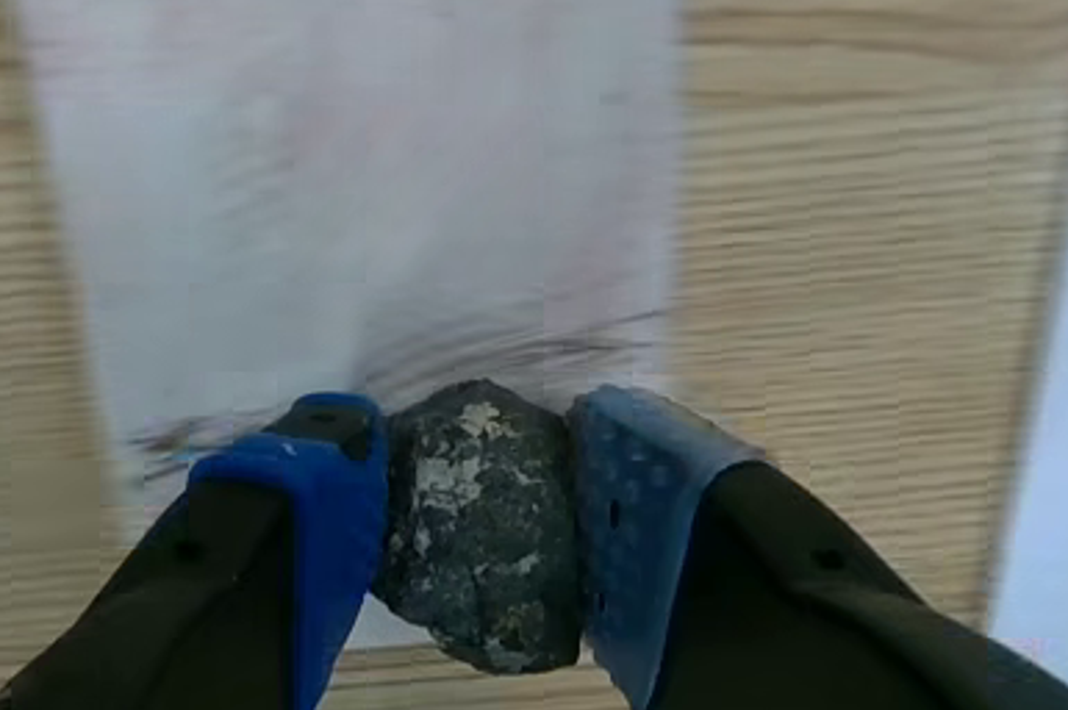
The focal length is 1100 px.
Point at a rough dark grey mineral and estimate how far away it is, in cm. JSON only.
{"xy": [481, 542], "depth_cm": 12.4}
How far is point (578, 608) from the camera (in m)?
0.127
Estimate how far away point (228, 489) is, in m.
0.109
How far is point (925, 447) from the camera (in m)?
0.132
